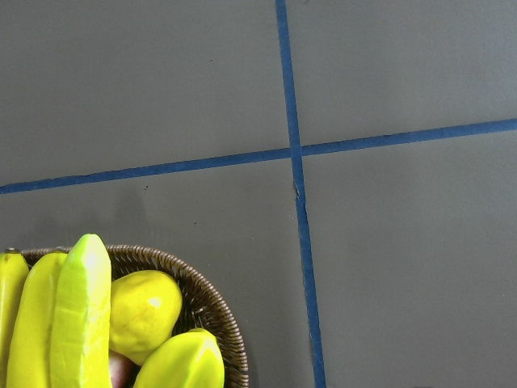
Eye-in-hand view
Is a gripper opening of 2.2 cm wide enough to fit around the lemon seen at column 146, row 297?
No.
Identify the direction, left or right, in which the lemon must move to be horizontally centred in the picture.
Right.
